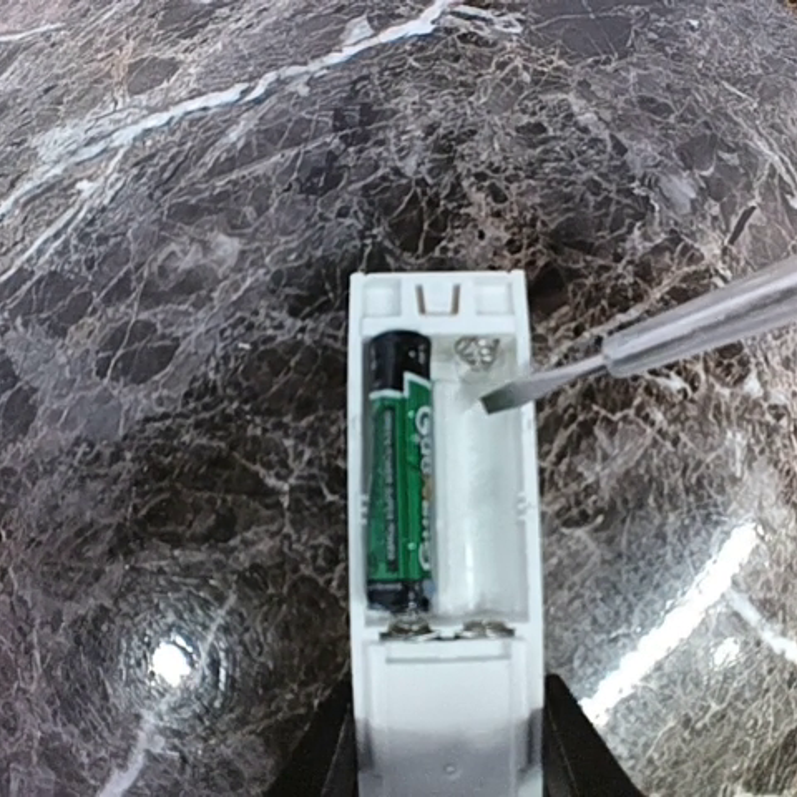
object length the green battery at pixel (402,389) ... 0.04 m
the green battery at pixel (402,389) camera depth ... 0.08 m
